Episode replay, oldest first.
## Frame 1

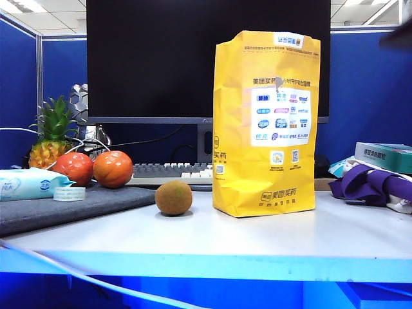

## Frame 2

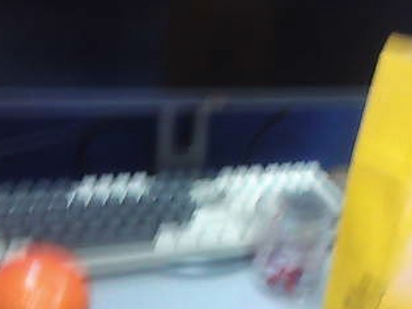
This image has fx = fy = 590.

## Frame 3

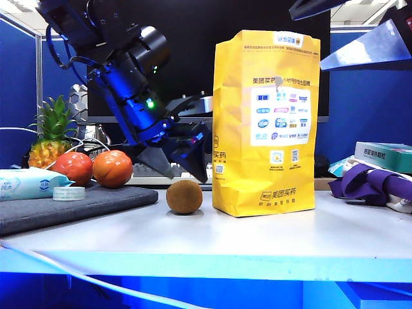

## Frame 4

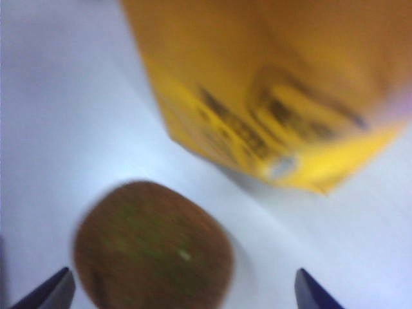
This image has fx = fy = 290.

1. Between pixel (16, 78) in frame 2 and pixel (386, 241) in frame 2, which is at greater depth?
Comparing how far pixel (16, 78) in frame 2 and pixel (386, 241) in frame 2 are from the camera, the farther is pixel (16, 78) in frame 2.
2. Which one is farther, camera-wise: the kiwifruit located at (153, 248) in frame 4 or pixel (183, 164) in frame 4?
Of the kiwifruit located at (153, 248) in frame 4 and pixel (183, 164) in frame 4, the more remote from the camera is pixel (183, 164) in frame 4.
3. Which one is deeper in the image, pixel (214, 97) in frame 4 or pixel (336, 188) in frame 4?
For pixel (336, 188) in frame 4 versus pixel (214, 97) in frame 4, the deeper object is pixel (336, 188) in frame 4.
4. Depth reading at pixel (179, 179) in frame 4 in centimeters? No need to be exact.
The image puts pixel (179, 179) in frame 4 at a depth of 17 cm.
